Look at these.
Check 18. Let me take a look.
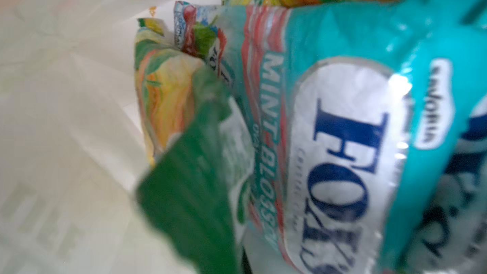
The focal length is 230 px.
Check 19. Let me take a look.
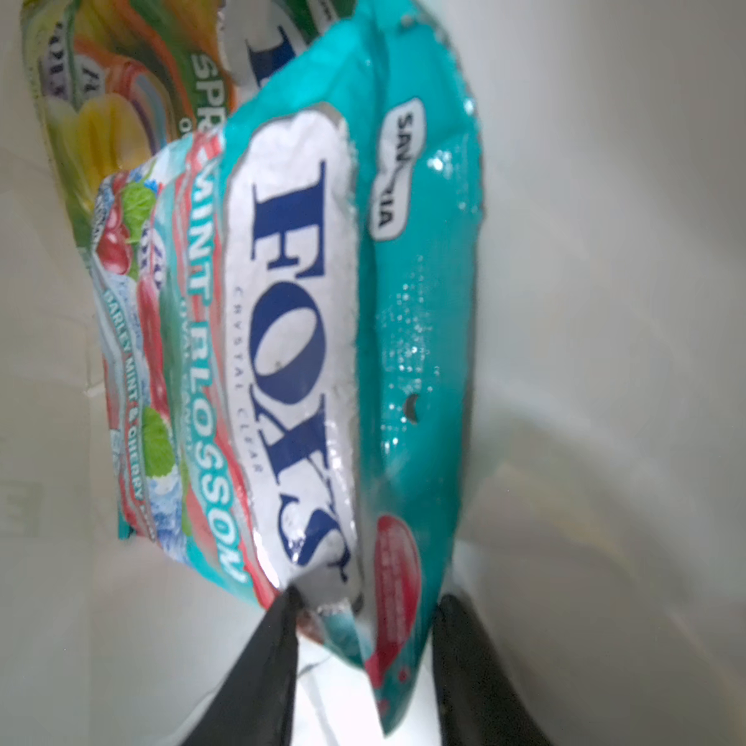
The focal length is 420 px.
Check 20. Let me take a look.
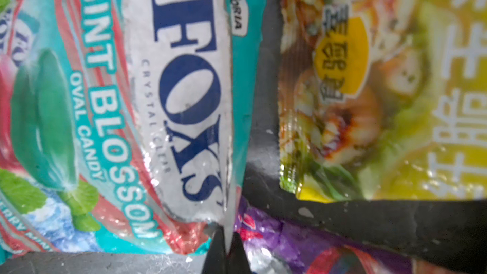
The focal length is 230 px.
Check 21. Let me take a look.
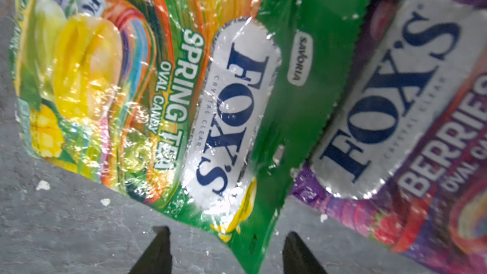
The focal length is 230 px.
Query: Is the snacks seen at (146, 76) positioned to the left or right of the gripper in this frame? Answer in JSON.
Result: {"estimate": "left"}
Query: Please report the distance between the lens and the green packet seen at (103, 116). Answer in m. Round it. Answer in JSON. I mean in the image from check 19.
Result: {"estimate_m": 0.14}
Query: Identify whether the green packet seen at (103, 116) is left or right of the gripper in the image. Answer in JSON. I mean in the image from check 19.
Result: {"estimate": "left"}
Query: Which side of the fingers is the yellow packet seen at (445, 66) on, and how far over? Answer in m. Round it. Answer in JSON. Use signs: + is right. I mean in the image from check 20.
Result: {"right_m": 0.06}
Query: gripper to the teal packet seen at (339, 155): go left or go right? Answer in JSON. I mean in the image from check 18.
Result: {"estimate": "right"}
